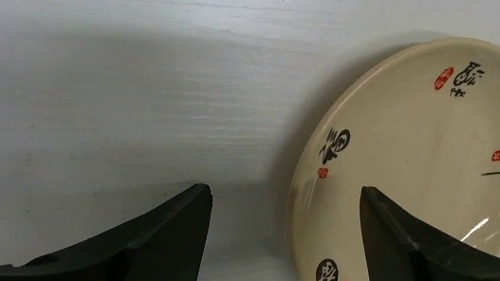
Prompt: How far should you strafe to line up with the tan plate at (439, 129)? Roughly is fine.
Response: right: 8 centimetres

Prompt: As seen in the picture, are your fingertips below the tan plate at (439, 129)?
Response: yes

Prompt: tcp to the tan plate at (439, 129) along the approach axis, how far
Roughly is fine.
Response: approx. 5 centimetres

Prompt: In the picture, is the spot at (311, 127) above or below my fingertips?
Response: above

